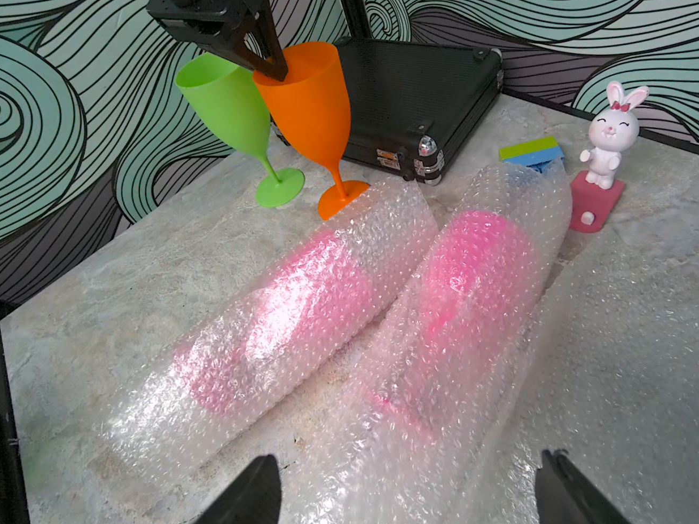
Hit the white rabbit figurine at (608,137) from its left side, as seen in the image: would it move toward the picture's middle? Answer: no
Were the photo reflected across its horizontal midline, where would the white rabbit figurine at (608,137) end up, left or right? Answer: right
